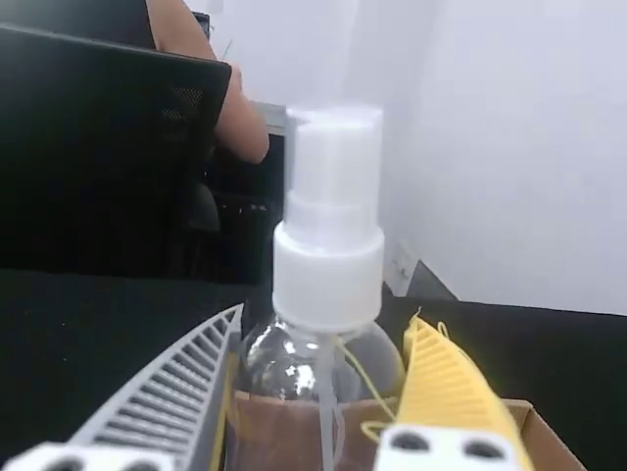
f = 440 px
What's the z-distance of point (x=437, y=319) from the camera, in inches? around 15.9 in
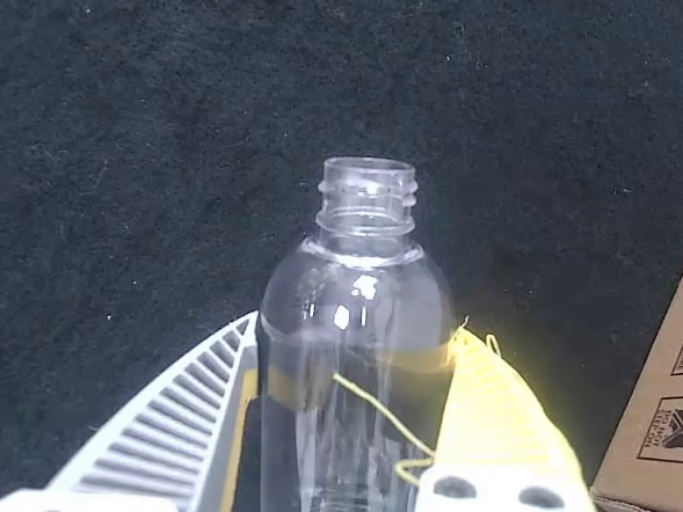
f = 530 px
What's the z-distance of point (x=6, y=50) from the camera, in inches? around 6.9 in
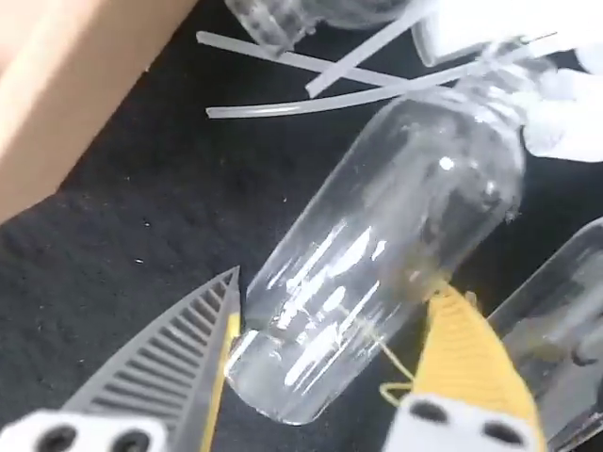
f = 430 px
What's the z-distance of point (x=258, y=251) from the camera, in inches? around 5.9 in
